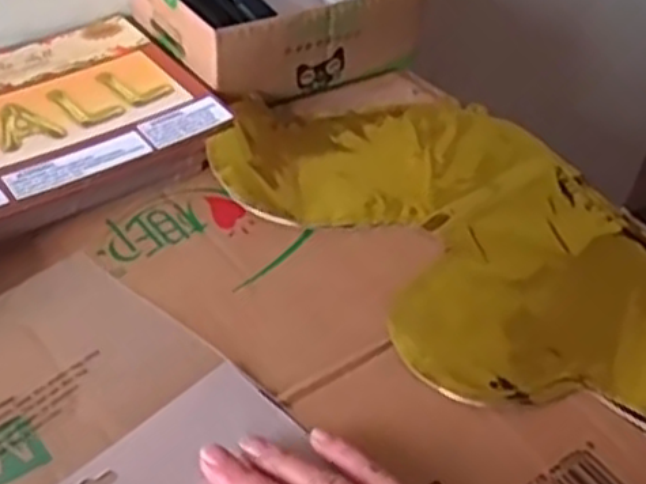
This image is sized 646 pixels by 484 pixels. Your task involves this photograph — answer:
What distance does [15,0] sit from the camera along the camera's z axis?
0.706 meters

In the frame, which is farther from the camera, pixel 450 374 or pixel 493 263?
pixel 493 263

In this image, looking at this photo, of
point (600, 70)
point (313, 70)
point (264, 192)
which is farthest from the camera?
point (600, 70)

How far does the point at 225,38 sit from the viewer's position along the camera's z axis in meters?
0.625

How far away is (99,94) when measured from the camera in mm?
626

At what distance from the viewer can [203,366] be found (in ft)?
1.596

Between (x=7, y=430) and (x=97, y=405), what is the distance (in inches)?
1.74

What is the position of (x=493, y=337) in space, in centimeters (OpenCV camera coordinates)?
(9.2, 5.2, 52.1)

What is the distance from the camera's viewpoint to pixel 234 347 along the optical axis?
0.508 meters

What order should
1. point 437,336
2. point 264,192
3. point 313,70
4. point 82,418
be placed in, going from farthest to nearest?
point 313,70, point 264,192, point 437,336, point 82,418

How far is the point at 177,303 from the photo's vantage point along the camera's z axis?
1.721ft

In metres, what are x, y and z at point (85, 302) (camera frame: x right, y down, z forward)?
(-0.132, 0.034, 0.521)

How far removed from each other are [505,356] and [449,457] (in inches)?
2.85

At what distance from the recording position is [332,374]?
49.8 cm

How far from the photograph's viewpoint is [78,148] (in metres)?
0.583

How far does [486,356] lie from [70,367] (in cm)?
21.9

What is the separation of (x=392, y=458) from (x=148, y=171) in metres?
0.239

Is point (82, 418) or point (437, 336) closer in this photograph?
point (82, 418)

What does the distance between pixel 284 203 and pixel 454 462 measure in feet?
0.665

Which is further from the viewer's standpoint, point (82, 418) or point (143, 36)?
point (143, 36)

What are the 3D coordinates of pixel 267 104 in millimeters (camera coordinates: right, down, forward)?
(-40, -98, 666)

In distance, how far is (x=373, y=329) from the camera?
523 millimetres

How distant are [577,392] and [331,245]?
0.164m
